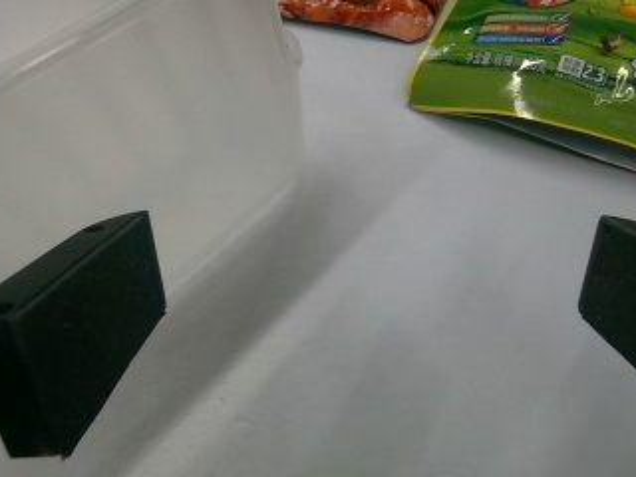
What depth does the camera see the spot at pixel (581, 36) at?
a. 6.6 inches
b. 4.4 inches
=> a
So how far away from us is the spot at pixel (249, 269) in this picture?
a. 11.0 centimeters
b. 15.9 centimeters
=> b
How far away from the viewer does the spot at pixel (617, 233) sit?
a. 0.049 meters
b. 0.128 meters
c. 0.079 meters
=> c
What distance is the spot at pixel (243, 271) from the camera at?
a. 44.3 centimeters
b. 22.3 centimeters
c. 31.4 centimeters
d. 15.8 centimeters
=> d
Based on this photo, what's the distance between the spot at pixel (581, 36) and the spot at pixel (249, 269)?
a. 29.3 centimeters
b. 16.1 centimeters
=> b
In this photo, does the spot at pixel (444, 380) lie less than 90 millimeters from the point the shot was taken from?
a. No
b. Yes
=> a
